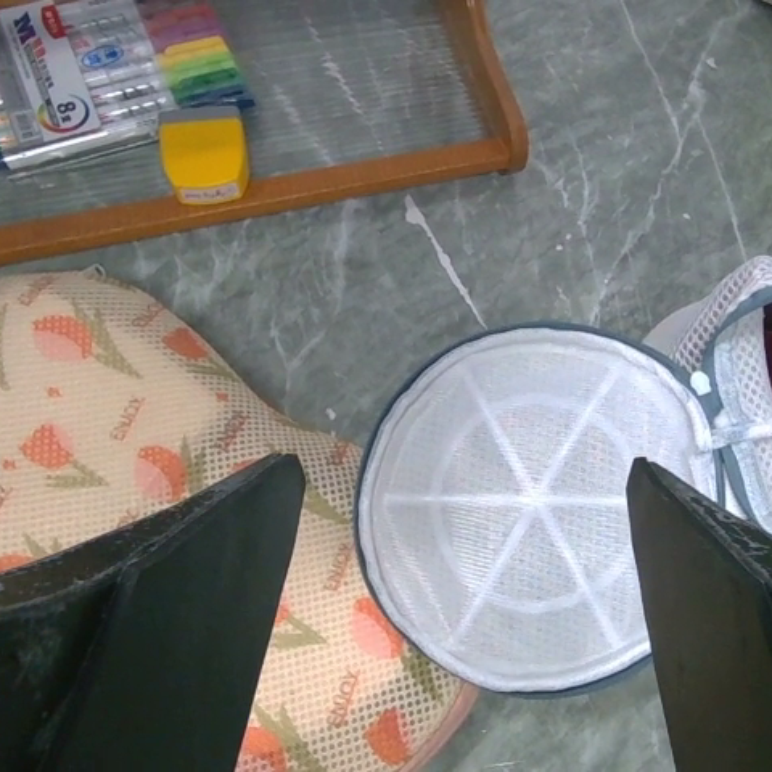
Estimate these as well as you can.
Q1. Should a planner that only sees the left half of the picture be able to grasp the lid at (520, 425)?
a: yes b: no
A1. b

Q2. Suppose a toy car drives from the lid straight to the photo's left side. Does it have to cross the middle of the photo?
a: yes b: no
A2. a

